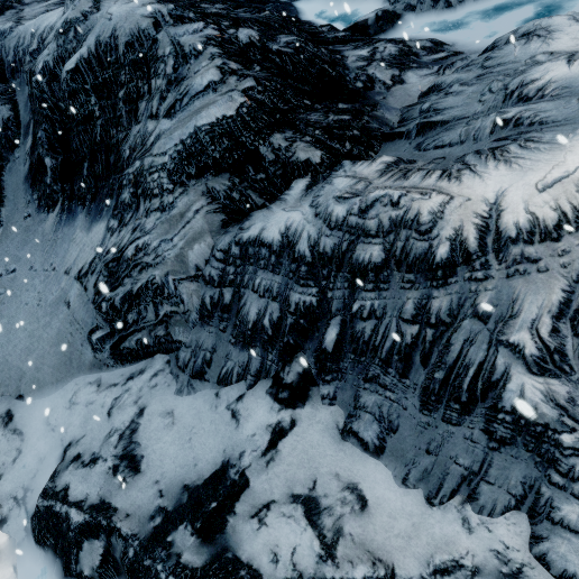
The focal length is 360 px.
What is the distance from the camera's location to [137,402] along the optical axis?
183 inches

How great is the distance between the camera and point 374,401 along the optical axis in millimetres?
3354

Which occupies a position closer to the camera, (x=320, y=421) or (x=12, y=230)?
(x=320, y=421)

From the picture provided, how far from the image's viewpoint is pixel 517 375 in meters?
2.70

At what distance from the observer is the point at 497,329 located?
2857 millimetres

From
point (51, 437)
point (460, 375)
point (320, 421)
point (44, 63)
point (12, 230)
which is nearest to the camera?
point (460, 375)

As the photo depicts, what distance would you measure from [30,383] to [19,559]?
2.45 m

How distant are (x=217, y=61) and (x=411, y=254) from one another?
3995 mm

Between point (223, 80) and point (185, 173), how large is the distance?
1389 millimetres

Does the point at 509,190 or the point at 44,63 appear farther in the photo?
the point at 44,63

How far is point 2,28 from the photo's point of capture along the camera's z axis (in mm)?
9613

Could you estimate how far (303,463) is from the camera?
3427mm

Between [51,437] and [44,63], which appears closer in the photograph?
[51,437]

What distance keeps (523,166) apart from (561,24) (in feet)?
9.26

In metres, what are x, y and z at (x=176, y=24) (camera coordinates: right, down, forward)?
(-1.67, -3.92, 5.64)

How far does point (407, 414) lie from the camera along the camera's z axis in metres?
3.21

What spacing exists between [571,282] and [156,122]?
5431 mm

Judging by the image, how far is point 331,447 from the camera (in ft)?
11.4

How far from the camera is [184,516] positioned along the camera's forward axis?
10.7 ft

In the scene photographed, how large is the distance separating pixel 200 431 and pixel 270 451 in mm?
1031

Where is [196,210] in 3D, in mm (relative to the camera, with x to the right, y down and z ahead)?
(-1202, -1010, 4768)

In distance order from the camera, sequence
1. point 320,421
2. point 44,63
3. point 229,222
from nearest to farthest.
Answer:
point 320,421
point 229,222
point 44,63

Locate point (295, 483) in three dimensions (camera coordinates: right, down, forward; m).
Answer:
(0.06, 1.86, 3.32)
